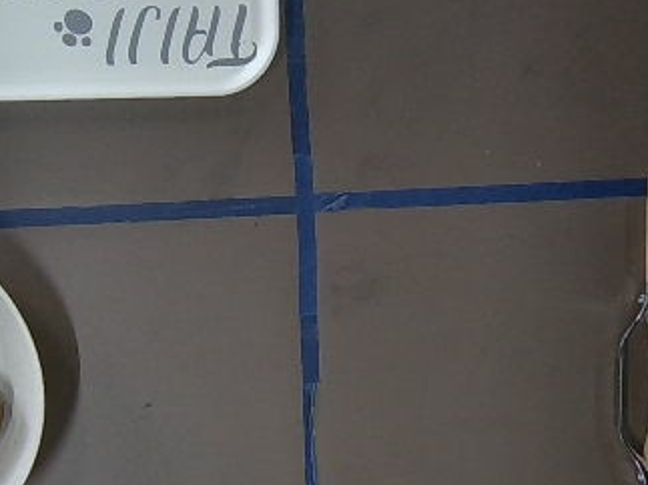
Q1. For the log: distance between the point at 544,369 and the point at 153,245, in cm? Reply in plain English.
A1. ~23.1 centimeters

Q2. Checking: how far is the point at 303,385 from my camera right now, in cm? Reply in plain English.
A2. 52.1 centimeters.

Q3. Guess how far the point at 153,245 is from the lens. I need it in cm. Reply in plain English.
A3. Estimated at 51.0 centimeters.

